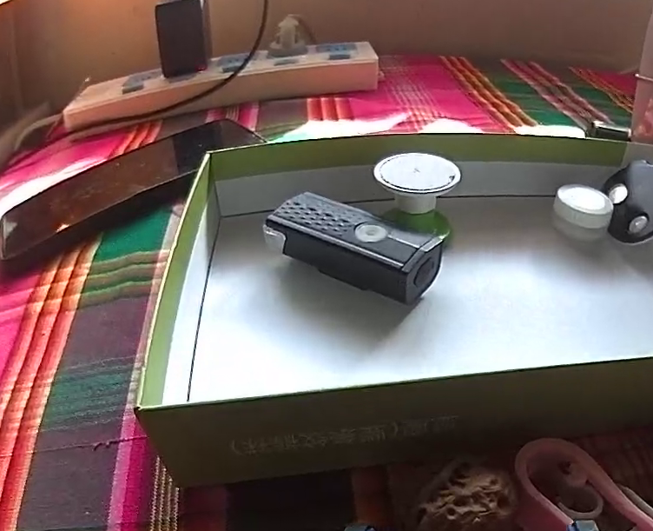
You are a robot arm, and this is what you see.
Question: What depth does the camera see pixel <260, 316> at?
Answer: 7.7 inches.

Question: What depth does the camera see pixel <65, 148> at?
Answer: 15.4 inches.

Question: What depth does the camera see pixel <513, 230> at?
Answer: 9.0 inches.

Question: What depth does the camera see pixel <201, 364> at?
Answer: 7.0 inches.

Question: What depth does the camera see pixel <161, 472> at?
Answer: 5.9 inches.

